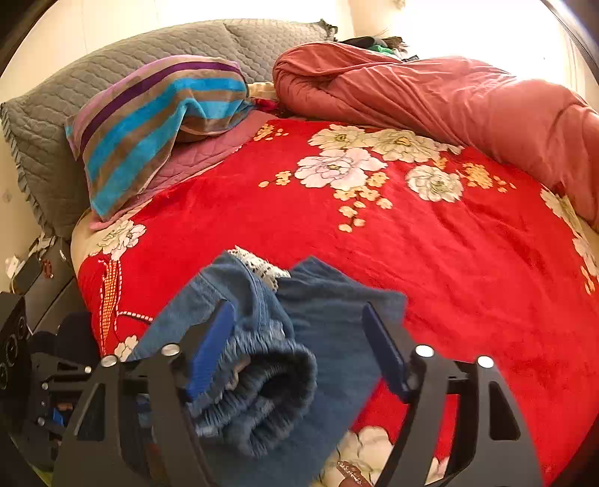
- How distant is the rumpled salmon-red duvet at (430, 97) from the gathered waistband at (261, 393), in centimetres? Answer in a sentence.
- The actual distance between the gathered waistband at (261, 393) and the rumpled salmon-red duvet at (430, 97) is close to 63.0 centimetres.
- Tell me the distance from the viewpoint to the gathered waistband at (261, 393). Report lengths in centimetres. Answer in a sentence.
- Seen from the camera, the gathered waistband at (261, 393) lies at a depth of 12.4 centimetres.
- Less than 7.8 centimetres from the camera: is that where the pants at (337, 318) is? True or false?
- false
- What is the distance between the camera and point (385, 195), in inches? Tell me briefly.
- The depth of point (385, 195) is 12.4 inches.
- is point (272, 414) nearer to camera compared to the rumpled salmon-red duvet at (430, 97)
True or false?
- true
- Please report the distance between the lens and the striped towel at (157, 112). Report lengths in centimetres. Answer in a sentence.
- In camera coordinates, the striped towel at (157, 112) has a depth of 42.0 centimetres.
